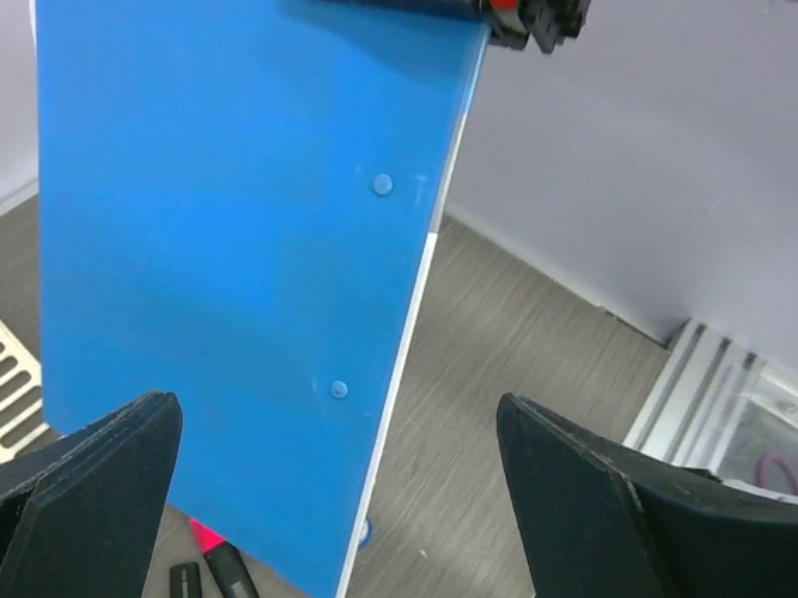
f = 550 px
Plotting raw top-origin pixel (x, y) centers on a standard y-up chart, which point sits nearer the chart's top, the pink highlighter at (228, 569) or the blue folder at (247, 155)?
The pink highlighter.

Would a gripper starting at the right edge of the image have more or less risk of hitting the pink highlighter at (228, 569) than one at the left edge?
Less.

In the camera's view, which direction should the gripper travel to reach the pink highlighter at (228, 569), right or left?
Left.

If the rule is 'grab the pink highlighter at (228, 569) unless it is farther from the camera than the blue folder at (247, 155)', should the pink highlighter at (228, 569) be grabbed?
No.

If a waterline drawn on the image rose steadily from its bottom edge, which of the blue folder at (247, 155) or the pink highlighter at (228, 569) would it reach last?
The blue folder.

